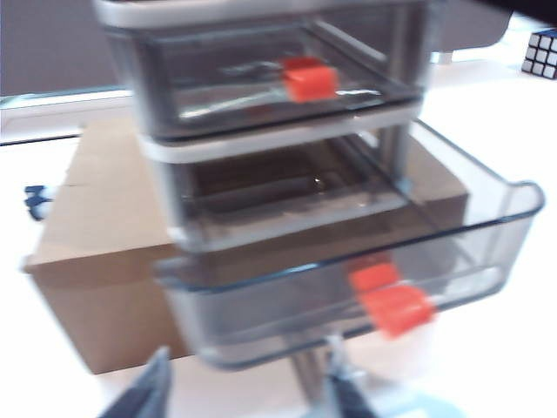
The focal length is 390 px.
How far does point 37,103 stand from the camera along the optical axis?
2.060 feet

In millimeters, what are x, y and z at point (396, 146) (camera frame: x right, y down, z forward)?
(58, -33, 209)

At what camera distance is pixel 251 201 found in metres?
0.214

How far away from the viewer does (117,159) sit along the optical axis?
0.274 metres

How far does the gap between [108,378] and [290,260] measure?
13.6cm

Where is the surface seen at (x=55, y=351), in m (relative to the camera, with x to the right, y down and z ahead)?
(-0.151, 0.093, 0.260)

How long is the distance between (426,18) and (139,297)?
19.8cm

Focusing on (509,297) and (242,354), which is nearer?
(242,354)

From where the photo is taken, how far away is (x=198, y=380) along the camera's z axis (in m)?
0.239

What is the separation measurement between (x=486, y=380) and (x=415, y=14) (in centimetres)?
20.4

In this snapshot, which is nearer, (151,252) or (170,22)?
(170,22)

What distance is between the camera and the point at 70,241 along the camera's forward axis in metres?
0.206

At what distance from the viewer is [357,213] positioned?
0.205 metres

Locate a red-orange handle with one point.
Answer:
(395, 308)

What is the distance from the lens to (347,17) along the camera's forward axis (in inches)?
6.13

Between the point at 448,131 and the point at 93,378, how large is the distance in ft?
1.541

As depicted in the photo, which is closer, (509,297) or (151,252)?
(151,252)

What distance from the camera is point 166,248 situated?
20.6 centimetres
